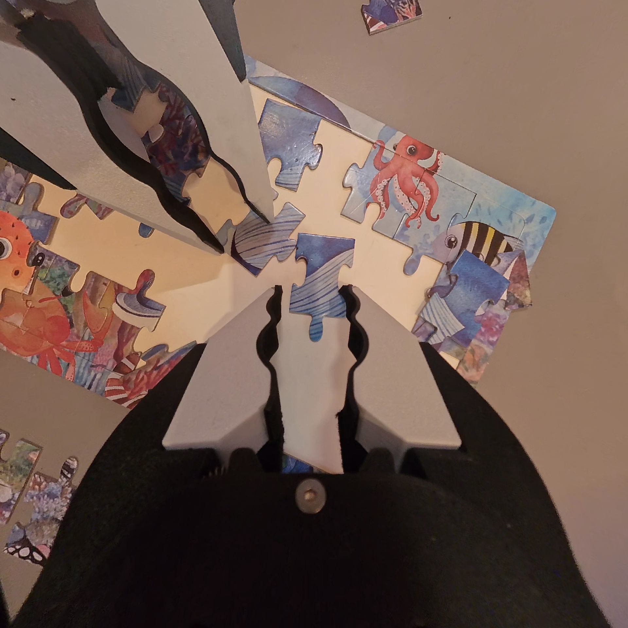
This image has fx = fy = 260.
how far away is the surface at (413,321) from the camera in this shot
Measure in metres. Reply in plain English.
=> Its depth is about 0.158 meters.
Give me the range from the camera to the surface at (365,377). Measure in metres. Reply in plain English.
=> The camera is 0.080 meters from the surface at (365,377).
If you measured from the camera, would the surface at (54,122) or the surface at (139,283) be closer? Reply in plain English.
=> Closer: the surface at (54,122)
